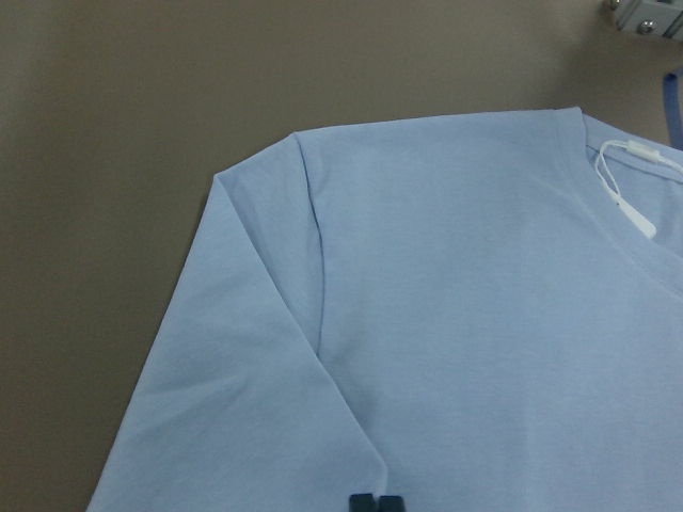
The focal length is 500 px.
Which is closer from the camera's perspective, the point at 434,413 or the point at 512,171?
the point at 434,413

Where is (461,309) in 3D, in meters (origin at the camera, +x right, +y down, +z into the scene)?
(0.054, 0.023, 0.226)

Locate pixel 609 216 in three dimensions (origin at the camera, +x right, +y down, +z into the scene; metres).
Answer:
(0.139, -0.022, 0.258)

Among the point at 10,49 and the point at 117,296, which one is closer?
the point at 117,296

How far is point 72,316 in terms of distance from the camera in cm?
20.5

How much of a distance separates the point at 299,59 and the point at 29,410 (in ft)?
0.700

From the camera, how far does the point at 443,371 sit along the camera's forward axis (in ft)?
0.700

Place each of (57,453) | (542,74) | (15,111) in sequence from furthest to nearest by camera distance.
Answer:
1. (542,74)
2. (15,111)
3. (57,453)

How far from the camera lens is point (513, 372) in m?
0.217

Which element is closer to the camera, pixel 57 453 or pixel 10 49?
pixel 57 453

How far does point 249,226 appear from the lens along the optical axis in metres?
0.230

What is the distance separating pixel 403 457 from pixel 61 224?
0.178 meters

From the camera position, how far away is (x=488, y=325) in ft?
0.737

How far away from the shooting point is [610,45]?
31.3 centimetres

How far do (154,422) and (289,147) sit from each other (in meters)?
0.140

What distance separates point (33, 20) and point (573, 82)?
306 mm

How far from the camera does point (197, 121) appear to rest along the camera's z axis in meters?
0.252

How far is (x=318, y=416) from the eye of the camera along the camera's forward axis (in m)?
0.199

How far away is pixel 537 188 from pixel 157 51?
21.5 centimetres

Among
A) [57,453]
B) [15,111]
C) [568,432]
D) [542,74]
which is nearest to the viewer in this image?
[57,453]

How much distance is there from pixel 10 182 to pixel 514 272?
0.780 feet

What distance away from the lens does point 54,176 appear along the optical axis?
229 millimetres

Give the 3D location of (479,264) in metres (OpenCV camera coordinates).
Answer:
(0.066, 0.002, 0.237)
